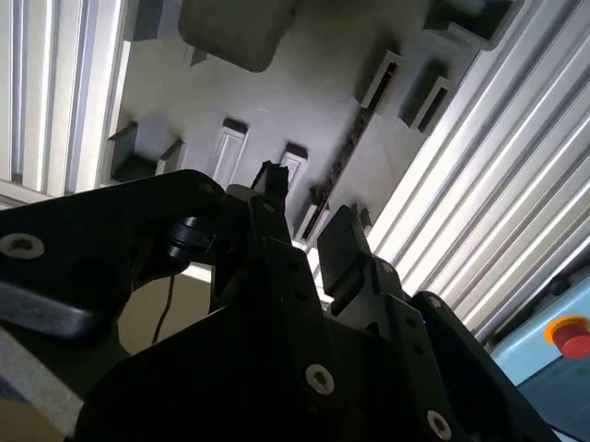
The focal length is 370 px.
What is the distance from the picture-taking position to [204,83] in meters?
0.243

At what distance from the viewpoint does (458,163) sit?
0.910 feet

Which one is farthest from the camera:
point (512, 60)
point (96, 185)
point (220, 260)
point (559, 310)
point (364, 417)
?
point (559, 310)

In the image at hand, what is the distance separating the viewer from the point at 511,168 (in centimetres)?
27.9

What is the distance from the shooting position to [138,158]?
26.9 centimetres

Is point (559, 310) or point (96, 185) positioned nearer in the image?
point (96, 185)

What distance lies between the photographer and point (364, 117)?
243 millimetres

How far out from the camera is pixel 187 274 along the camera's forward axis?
0.333 meters

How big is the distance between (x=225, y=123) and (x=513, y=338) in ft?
1.037

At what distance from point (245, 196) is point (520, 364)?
35.0 cm

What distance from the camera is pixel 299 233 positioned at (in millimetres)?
277

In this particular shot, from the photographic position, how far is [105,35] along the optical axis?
0.235m

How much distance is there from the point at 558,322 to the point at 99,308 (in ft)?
1.218

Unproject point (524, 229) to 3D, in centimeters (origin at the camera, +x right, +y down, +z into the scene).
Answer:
(19.5, 0.8, 30.6)

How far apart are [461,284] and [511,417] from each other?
0.280 meters

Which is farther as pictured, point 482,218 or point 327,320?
point 482,218

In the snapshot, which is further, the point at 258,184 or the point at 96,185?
the point at 96,185

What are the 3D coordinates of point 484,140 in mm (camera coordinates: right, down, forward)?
(141, -59, 268)

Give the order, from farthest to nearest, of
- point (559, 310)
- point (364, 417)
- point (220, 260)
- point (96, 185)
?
1. point (559, 310)
2. point (96, 185)
3. point (220, 260)
4. point (364, 417)

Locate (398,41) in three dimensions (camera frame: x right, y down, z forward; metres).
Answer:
(0.067, -0.114, 0.231)

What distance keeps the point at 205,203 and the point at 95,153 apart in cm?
21.9

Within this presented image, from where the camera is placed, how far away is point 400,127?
257 mm

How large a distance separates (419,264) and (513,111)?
5.61 inches
